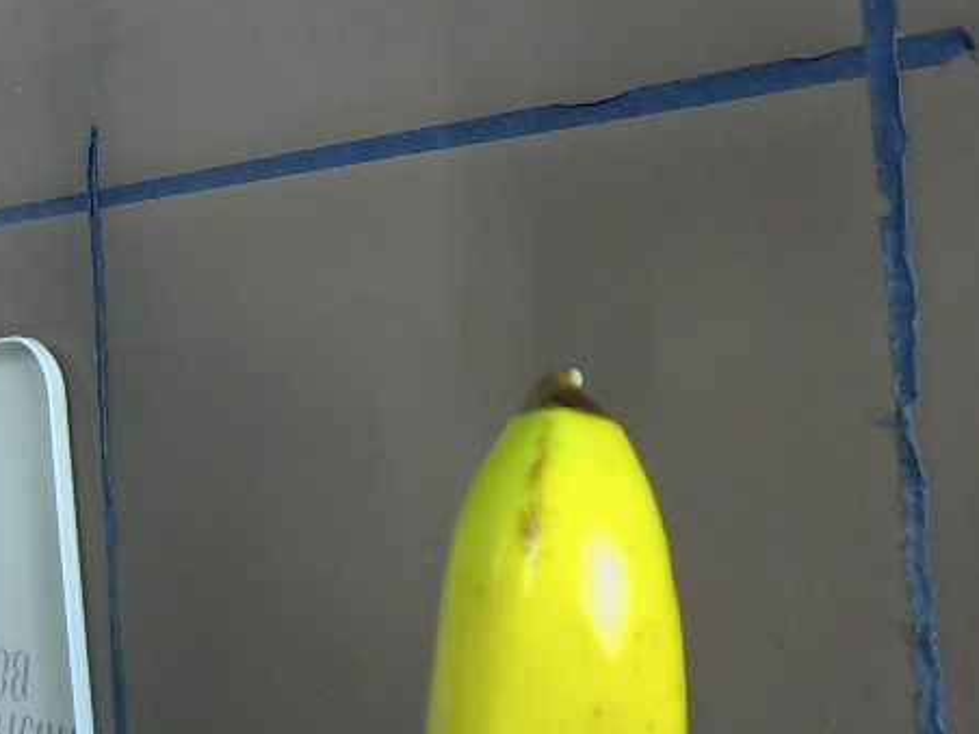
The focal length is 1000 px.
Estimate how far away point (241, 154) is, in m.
0.47
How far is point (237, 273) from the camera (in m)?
0.47
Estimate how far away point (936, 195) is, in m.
0.30
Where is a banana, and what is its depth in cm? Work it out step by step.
Location: (557, 678)
Opposite edges: (445, 579), (672, 579)
Size in the image = 672 - 445 = 227 px
True size ≈ 3.3 cm
Distance = focal length × true size / size in the image = 1000 × 3.3 / 227 = 14.5 cm
